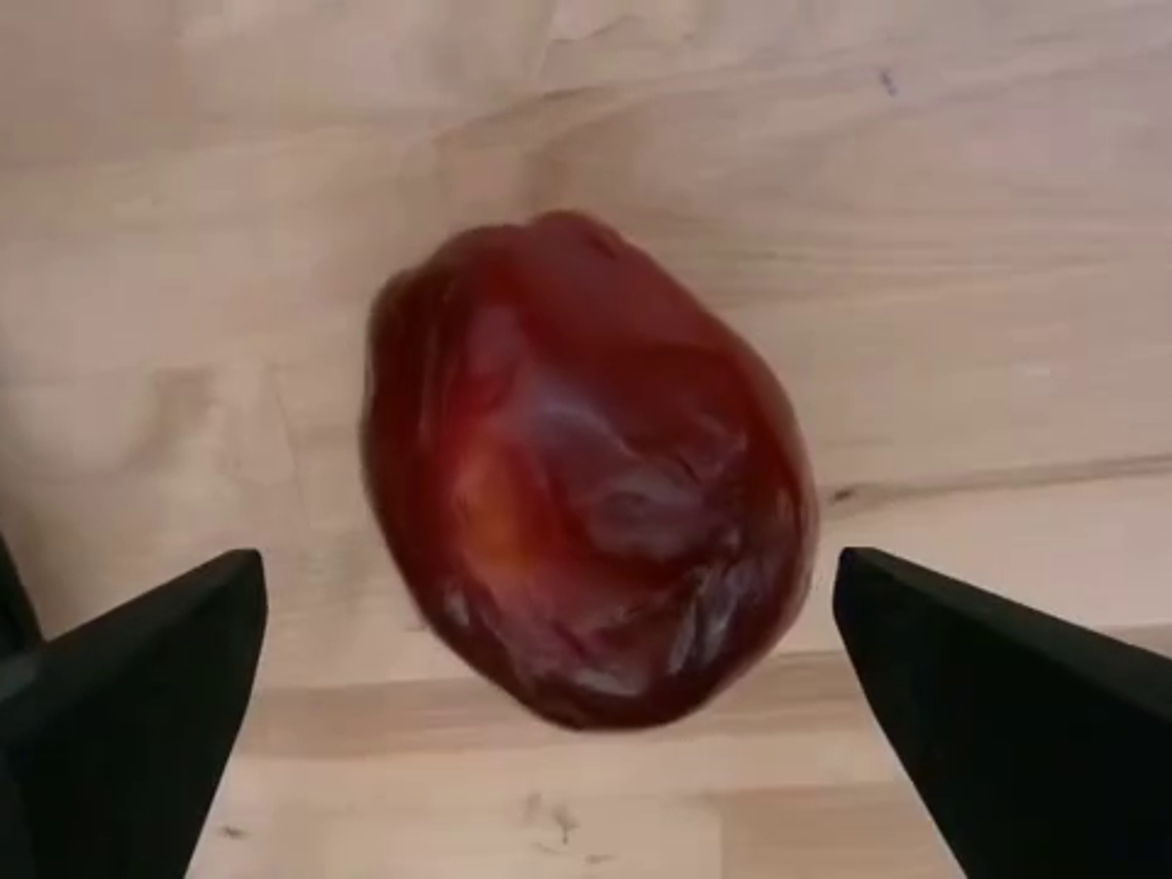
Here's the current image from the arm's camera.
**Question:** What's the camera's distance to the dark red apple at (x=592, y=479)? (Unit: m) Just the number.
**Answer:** 0.108

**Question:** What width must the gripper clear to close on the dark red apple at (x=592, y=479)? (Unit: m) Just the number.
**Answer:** 0.063

